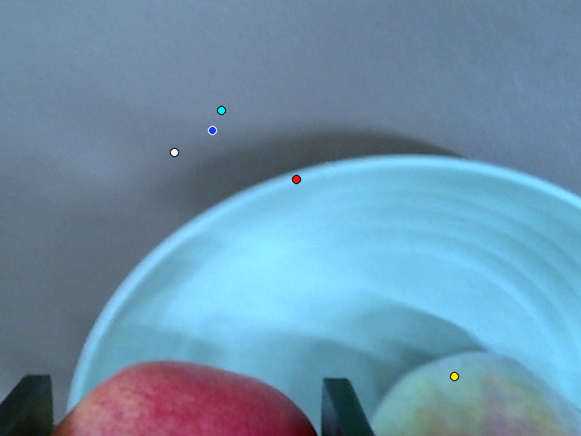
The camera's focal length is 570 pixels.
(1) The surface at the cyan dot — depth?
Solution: Around 19.2 cm.
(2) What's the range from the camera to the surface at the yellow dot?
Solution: It's about 18.0 cm away.
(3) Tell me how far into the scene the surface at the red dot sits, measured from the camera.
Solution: Maybe 17.5 cm.
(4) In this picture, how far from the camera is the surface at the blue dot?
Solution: The camera is 19.4 cm from the surface at the blue dot.
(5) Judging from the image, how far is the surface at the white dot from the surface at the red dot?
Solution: Looks like 4.8 cm.
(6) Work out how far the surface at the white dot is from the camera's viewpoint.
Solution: Roughly 19.6 cm.
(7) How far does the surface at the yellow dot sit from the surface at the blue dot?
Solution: Around 11.0 cm.
